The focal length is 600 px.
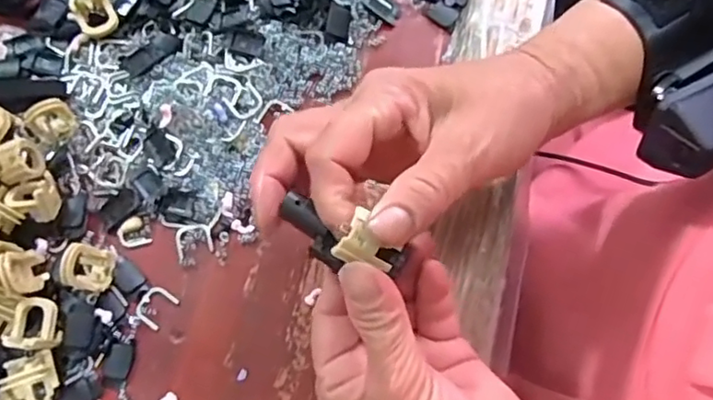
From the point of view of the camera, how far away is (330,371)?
243 millimetres

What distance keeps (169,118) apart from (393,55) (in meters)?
0.13

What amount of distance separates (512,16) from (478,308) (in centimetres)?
16.7

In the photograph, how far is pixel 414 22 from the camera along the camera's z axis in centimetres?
35.7

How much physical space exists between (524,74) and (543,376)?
17.9cm

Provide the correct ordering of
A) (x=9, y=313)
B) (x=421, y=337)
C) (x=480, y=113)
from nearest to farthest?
(x=480, y=113) → (x=421, y=337) → (x=9, y=313)

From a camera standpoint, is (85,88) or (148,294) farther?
(85,88)

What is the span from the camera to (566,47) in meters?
0.25

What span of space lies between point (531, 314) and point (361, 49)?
186mm

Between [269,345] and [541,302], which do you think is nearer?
[269,345]

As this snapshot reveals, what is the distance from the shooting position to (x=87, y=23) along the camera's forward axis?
332 millimetres

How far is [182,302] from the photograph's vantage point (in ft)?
0.99

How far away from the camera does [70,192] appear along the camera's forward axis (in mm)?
315

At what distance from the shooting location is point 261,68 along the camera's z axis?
333mm

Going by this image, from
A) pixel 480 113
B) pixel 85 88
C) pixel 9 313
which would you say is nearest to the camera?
pixel 480 113

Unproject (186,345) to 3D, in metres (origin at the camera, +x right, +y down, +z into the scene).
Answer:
(-0.085, 0.073, 0.297)

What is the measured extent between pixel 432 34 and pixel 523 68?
0.411 feet

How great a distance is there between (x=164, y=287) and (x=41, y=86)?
0.440ft

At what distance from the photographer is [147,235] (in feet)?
1.02

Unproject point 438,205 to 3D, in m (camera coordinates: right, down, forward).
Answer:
(0.028, 0.002, 0.213)

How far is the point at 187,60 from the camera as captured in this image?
0.34 m

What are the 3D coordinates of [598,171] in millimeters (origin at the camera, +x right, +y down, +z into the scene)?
(157, -19, 404)

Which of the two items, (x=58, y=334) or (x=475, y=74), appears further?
(x=58, y=334)
